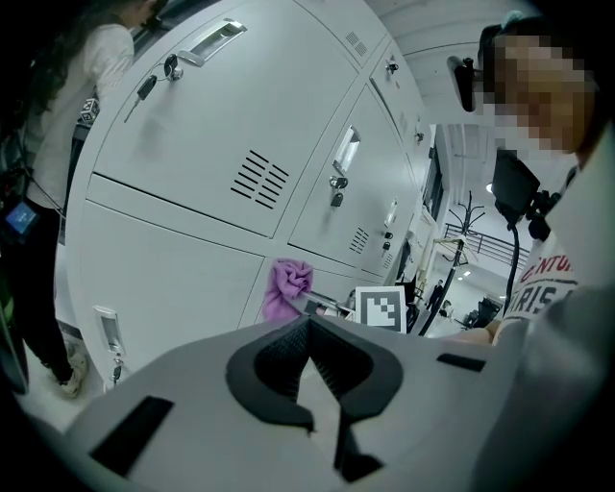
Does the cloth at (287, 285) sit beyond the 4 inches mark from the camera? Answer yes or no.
Yes
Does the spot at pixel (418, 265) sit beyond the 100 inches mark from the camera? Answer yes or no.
No
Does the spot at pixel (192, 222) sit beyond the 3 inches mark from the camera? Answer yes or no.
Yes
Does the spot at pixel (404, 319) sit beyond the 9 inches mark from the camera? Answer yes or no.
No
